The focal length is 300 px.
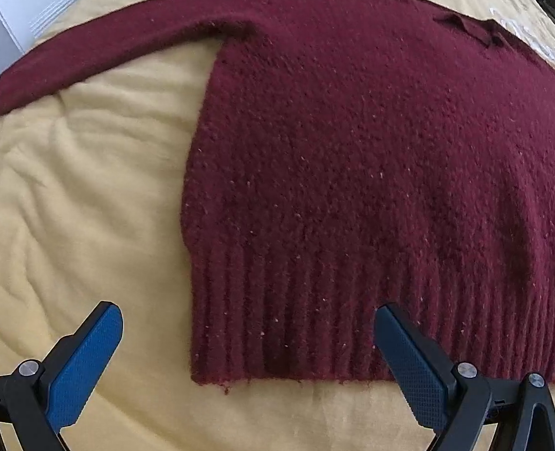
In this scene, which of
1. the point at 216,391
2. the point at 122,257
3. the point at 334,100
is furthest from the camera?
the point at 334,100

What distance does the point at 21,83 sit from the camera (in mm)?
252

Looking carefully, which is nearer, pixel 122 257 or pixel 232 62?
pixel 122 257

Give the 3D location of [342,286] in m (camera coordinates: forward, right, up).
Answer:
(0.161, 0.036, -0.034)

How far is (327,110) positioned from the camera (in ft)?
0.650

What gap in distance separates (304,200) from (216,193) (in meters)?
0.053

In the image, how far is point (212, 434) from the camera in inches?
5.47

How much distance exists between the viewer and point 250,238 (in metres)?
0.170

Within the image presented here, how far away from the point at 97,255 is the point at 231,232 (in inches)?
3.79

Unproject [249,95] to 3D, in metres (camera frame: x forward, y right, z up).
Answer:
(0.201, -0.018, 0.094)

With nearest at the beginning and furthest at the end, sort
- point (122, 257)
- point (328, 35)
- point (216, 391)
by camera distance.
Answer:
point (216, 391) < point (122, 257) < point (328, 35)

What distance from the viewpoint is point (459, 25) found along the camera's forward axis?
0.264m

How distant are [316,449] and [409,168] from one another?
7.24 inches

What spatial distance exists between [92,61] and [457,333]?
405 millimetres

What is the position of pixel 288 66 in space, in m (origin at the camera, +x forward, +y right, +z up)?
(0.214, 0.012, 0.126)

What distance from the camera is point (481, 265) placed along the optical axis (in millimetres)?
161

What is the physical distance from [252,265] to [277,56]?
0.558ft

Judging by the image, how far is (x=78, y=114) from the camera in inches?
8.85

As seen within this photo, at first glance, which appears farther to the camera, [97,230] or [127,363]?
[97,230]

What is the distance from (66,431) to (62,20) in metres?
0.608

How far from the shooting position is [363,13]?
0.254 m

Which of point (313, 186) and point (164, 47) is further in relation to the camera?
point (164, 47)

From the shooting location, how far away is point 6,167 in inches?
8.20
